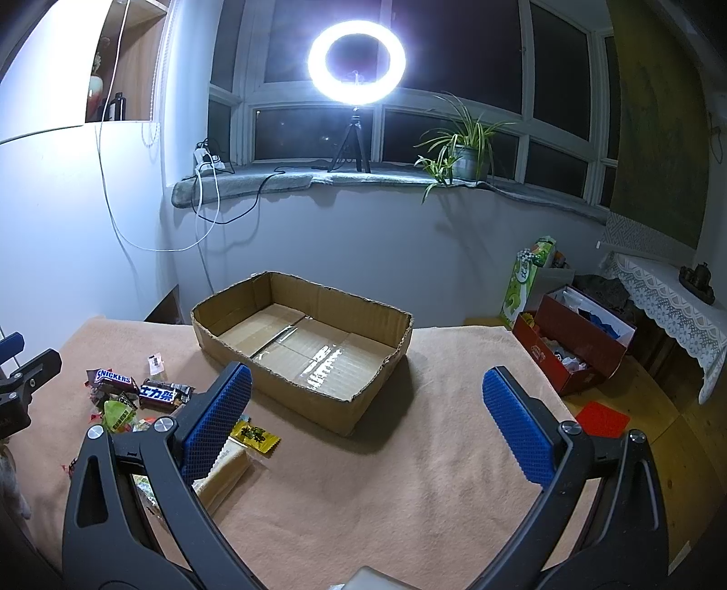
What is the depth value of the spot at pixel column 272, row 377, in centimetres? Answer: Approx. 24.9 centimetres.
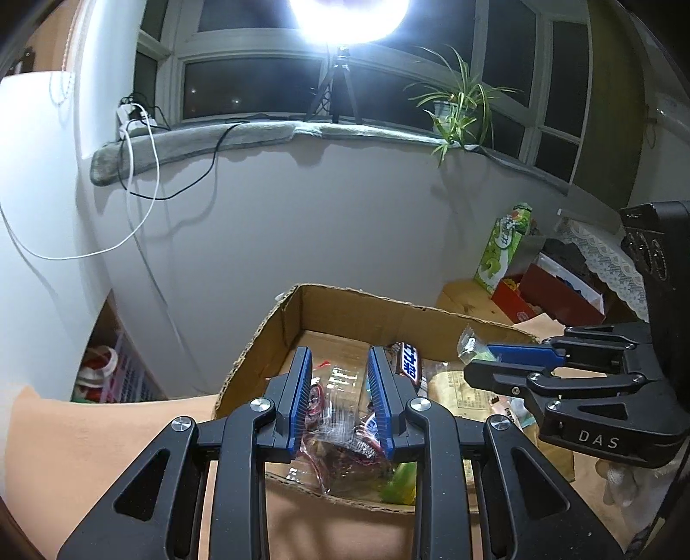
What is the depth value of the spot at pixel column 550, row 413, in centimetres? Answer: Approx. 7.5 centimetres.
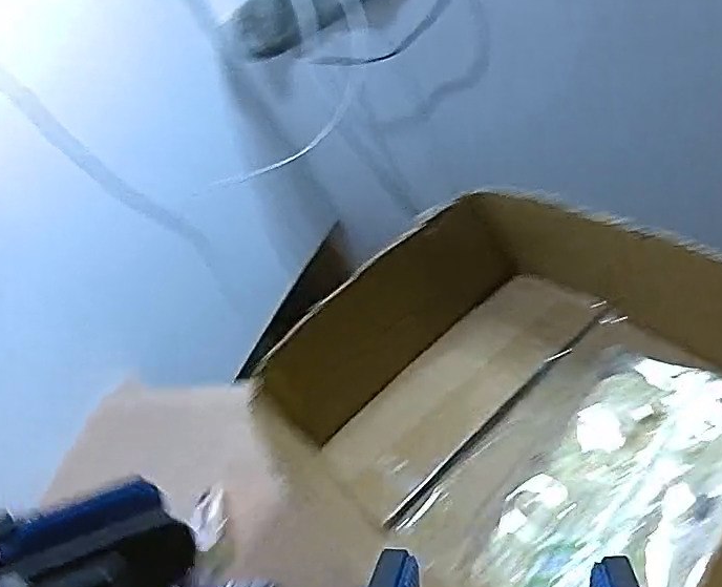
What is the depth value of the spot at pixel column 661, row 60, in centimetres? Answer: Approx. 53.9 centimetres.
